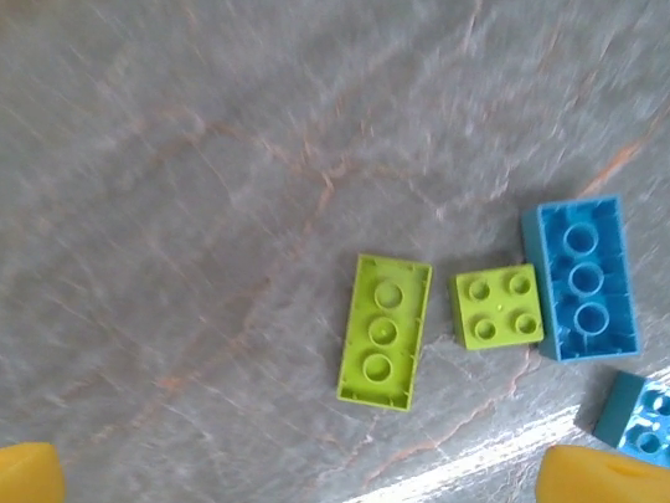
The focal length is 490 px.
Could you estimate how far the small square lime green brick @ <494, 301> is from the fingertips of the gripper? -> 138 mm
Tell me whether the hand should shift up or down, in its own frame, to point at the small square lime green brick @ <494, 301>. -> down
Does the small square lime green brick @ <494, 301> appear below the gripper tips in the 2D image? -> no
